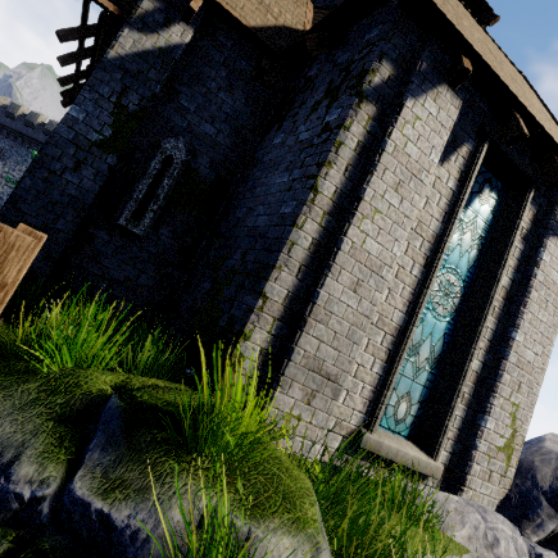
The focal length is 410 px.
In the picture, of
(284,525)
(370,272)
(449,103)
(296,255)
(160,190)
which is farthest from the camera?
(160,190)

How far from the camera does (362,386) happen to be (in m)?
5.85

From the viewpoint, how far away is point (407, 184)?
5.63m

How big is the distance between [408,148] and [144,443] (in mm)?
4778

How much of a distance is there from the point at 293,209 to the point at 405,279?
80.2 inches

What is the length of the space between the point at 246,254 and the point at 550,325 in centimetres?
559

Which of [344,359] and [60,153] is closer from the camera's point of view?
[344,359]

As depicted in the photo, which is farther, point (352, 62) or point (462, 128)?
point (462, 128)

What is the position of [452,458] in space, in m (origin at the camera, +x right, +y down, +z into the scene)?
(2.70, 2.76, 6.88)

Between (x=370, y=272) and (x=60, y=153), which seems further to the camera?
(x=60, y=153)

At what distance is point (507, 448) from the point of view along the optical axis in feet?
23.6

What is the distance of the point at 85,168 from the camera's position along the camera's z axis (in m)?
6.31

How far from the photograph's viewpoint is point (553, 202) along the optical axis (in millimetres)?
7475

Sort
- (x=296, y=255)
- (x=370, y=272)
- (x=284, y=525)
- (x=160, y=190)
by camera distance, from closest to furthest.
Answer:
(x=284, y=525) < (x=296, y=255) < (x=370, y=272) < (x=160, y=190)

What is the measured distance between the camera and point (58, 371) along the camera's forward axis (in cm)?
377

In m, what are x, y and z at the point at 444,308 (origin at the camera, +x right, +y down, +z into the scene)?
(2.63, 0.43, 6.77)

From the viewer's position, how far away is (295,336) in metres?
5.03

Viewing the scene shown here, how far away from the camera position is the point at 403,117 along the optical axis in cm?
549

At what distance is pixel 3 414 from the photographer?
10.6ft

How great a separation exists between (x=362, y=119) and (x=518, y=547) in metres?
6.01

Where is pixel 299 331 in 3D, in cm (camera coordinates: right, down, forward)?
(24, 60, 504)

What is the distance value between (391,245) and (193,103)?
448 cm

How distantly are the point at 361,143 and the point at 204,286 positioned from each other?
10.5 feet
